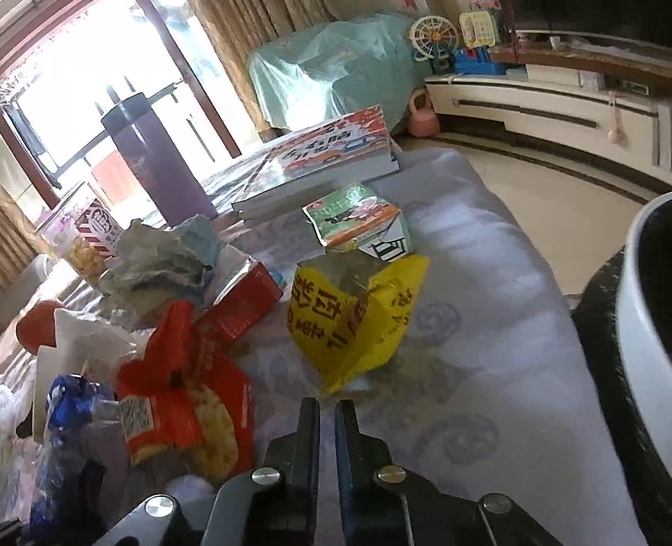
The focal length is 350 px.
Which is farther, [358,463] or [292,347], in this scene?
[292,347]

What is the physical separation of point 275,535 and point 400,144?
61.79 inches

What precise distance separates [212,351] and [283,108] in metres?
1.823

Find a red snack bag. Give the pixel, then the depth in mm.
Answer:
(181, 393), 111 mm

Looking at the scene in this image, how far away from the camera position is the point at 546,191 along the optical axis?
0.901m

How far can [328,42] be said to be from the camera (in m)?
1.433

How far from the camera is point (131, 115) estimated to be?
278 mm

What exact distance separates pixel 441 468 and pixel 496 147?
136.6 cm

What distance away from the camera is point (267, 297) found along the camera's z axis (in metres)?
0.187

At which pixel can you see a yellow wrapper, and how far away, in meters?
(354,320), 0.117 meters

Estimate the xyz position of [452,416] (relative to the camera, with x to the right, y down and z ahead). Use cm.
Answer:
(4.0, 4.7, 10.5)

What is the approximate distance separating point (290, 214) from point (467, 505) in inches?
9.75

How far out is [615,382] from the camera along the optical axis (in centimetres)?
9.1

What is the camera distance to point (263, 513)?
0.059 meters

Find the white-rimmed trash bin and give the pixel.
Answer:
(651, 382)

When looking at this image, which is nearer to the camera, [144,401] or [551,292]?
[144,401]

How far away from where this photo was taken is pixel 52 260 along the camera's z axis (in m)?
1.525

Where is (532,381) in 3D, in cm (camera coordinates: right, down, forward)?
(6.7, 3.5, 9.9)

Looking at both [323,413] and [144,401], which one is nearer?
[144,401]

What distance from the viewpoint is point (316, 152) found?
1.032 ft
